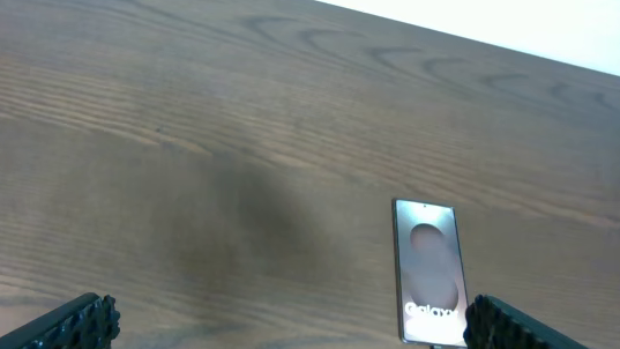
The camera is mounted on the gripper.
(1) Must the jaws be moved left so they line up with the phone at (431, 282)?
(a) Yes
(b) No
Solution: (b) No
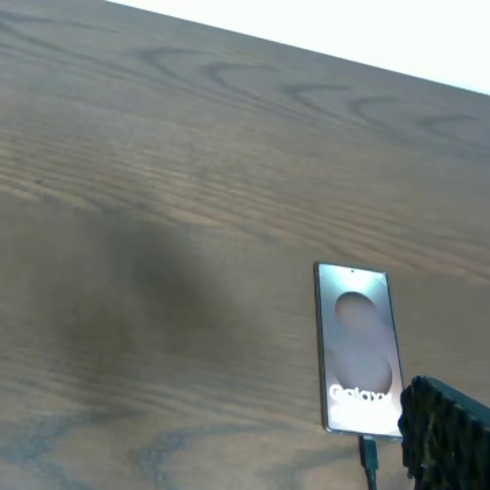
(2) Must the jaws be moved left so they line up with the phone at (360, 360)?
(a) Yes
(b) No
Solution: (b) No
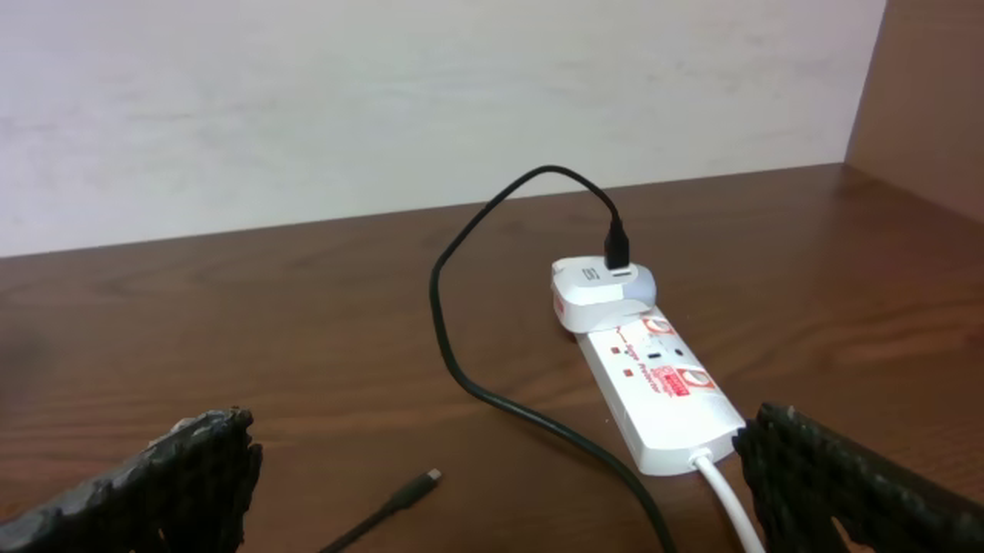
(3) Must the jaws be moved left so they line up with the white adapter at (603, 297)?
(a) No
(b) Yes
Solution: (a) No
